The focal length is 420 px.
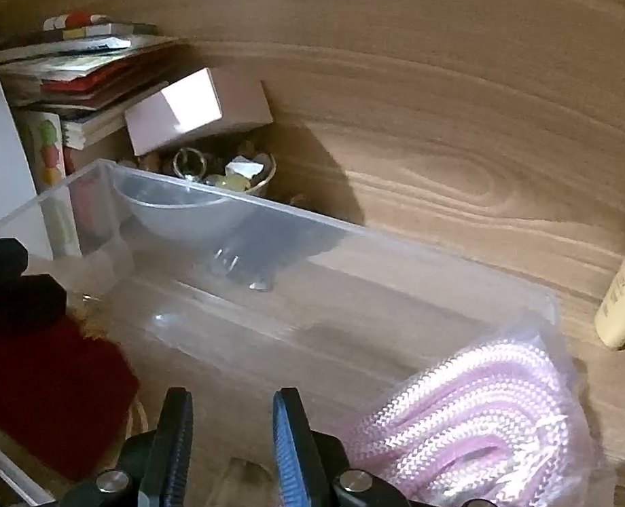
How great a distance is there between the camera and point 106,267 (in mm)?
245

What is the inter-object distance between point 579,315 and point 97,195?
34.1 cm

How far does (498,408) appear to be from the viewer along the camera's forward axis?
0.105m

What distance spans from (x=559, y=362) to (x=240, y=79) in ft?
0.788

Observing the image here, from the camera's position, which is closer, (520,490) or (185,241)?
(520,490)

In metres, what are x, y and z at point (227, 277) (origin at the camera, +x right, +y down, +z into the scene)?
(-0.051, 0.015, 0.249)

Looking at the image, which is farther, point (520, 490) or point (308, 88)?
point (308, 88)

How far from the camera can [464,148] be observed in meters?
0.265

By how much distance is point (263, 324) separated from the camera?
0.774ft

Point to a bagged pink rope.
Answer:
(472, 411)

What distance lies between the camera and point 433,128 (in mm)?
266

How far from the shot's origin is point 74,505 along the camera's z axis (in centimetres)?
5.8

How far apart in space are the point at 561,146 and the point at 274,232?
7.85 inches

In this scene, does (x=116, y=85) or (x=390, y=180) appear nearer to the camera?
(x=116, y=85)

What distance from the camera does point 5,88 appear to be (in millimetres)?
204

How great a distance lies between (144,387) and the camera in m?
0.193

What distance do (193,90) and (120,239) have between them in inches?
4.25

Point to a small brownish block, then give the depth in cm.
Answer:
(235,503), 13.8 cm

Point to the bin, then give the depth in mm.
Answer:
(303,227), 196 mm

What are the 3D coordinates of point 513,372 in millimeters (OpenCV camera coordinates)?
(61, 32, 110)
